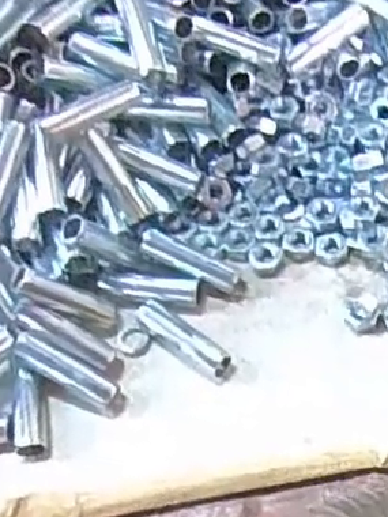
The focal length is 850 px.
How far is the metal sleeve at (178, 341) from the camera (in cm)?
34.3
